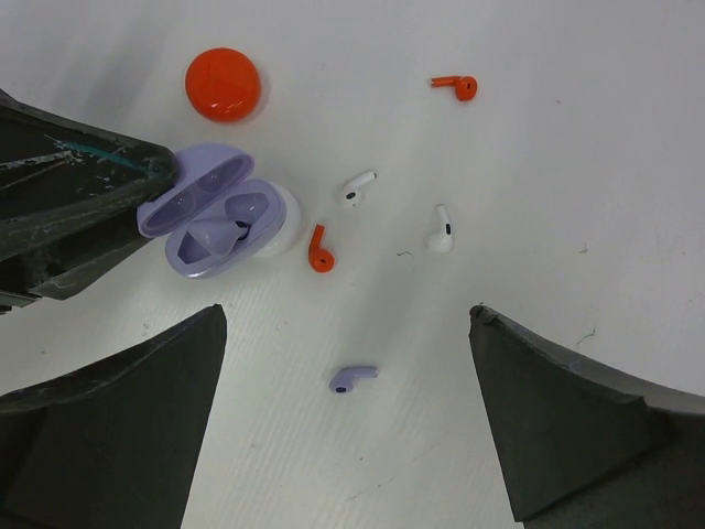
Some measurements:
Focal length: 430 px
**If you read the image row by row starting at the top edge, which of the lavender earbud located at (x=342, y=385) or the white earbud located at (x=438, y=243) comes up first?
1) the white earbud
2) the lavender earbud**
1)

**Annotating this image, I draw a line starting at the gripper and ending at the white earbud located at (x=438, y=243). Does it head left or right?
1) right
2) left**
1)

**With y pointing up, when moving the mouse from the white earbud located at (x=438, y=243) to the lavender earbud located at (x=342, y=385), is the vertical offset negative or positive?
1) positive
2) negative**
2)

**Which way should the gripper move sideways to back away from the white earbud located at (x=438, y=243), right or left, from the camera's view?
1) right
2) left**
2)

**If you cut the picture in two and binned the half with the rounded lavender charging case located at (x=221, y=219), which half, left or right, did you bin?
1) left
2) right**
1)

